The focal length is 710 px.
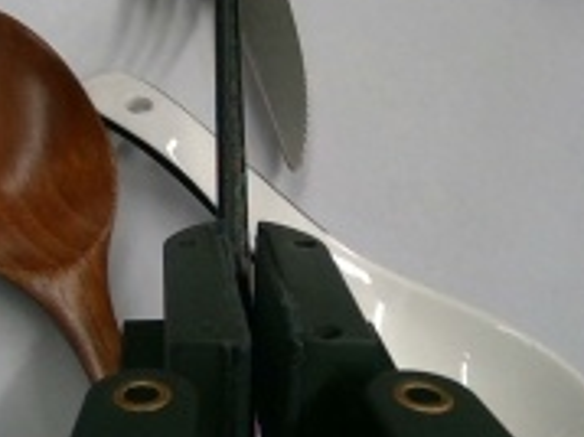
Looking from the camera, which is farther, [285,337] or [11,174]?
[11,174]

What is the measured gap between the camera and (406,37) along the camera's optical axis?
0.217 m

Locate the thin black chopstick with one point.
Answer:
(226, 27)

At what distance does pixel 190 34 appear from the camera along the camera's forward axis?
19.2cm

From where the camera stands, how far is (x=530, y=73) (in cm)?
22.4

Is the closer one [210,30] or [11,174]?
[11,174]

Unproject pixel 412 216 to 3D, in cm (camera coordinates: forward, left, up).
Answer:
(17.9, -2.8, 0.0)

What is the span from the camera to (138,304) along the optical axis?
143 millimetres

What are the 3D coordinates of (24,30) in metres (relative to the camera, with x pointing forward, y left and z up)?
(0.153, 0.060, 0.042)

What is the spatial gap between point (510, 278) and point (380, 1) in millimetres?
96

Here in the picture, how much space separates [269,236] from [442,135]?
103mm

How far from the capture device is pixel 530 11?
0.242 metres

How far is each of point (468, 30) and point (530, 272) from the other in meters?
0.084

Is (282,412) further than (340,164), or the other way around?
(340,164)

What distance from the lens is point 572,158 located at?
0.683ft

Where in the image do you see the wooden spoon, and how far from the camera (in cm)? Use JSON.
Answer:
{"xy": [11, 167], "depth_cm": 13.8}

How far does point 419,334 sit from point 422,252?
0.093 feet

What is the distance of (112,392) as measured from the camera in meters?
0.070

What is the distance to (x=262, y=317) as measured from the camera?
0.311 ft
